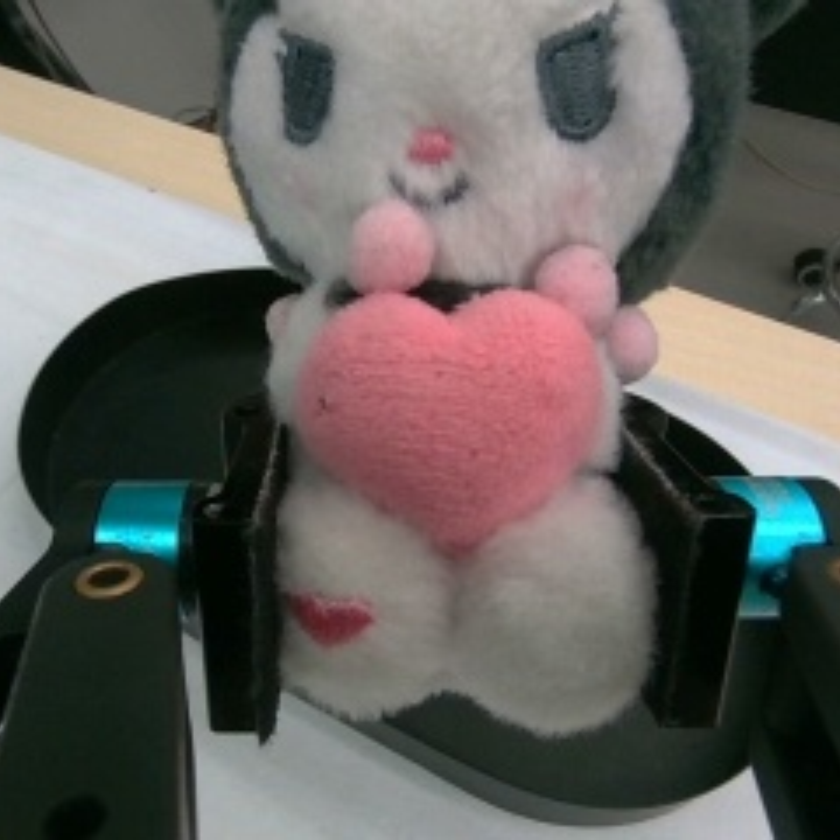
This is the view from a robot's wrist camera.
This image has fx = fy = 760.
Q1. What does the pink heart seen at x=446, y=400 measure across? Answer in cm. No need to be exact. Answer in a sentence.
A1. The true width of the pink heart seen at x=446, y=400 is 3 cm.

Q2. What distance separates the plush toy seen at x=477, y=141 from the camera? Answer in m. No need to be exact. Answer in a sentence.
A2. The plush toy seen at x=477, y=141 lies at roughly 0.08 m from the camera.

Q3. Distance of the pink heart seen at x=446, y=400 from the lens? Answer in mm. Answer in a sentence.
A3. The distance from the camera to the pink heart seen at x=446, y=400 is 75 mm.

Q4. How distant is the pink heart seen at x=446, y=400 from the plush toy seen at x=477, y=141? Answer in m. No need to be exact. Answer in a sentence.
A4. Going straight from the plush toy seen at x=477, y=141 to the pink heart seen at x=446, y=400 covers 0.03 m.

